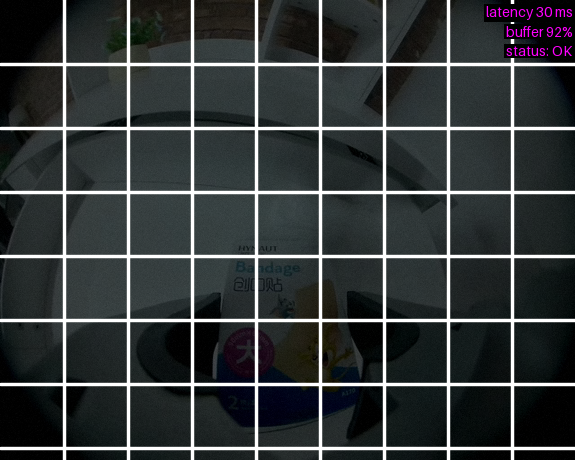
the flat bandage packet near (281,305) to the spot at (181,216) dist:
14.4 centimetres
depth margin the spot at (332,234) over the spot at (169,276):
7.0 centimetres
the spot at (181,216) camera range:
13.3 centimetres
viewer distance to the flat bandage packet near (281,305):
8.8 centimetres
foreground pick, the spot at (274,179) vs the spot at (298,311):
the spot at (298,311)
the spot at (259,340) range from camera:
7.3 centimetres
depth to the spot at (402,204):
16.4 centimetres
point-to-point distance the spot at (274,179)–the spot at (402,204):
18.6 centimetres
